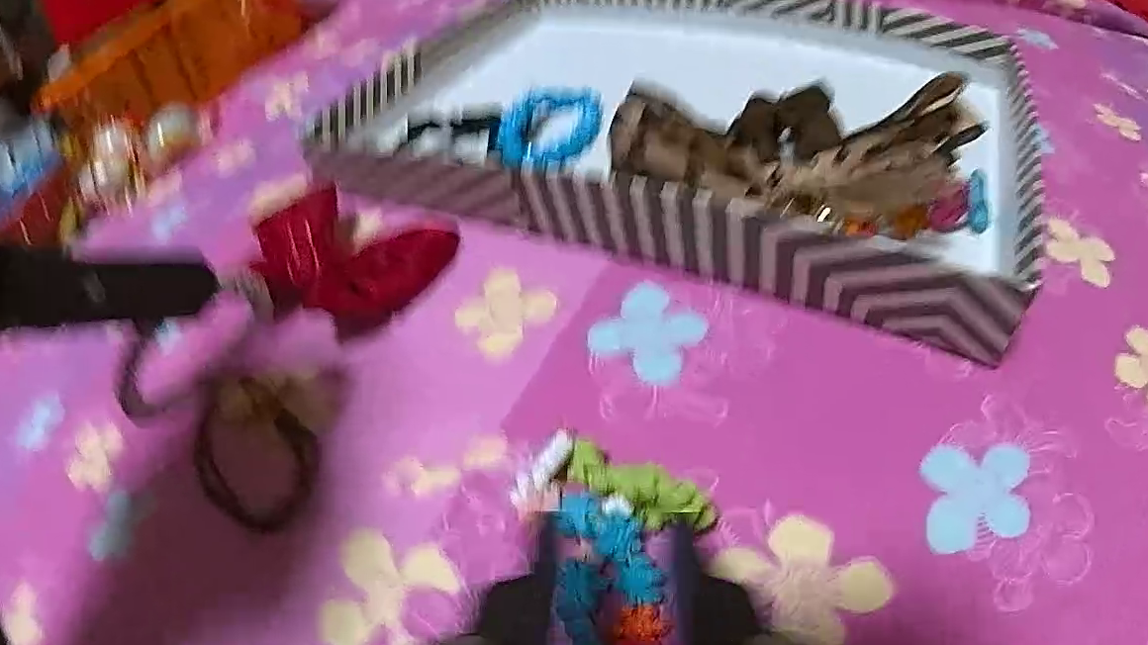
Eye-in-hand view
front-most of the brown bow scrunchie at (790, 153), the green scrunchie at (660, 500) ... the green scrunchie
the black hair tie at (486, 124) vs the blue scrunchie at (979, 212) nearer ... the blue scrunchie
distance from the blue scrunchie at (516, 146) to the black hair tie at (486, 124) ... 4 cm
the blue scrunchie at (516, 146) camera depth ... 26 cm
